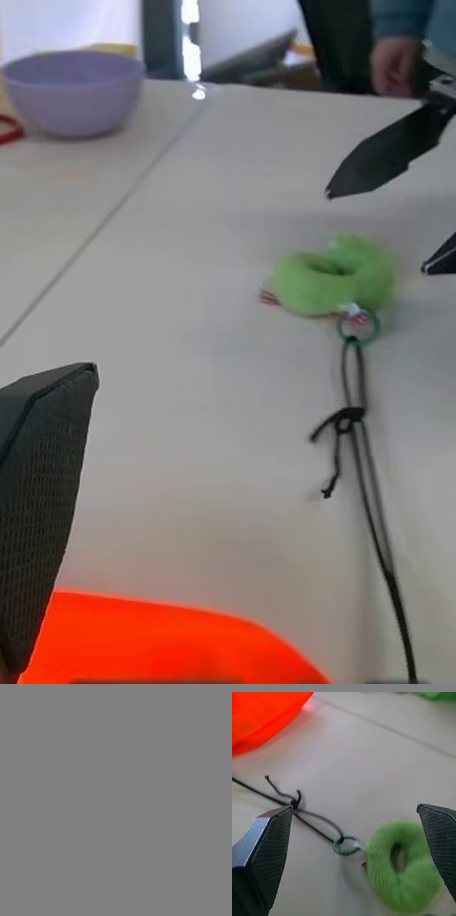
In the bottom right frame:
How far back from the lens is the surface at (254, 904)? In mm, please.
62 millimeters

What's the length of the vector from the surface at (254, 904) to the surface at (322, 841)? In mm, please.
99 millimeters

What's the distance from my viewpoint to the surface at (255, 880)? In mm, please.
60 millimeters

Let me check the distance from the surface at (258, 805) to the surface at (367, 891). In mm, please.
128 millimeters

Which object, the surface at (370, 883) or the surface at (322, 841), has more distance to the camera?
the surface at (322, 841)

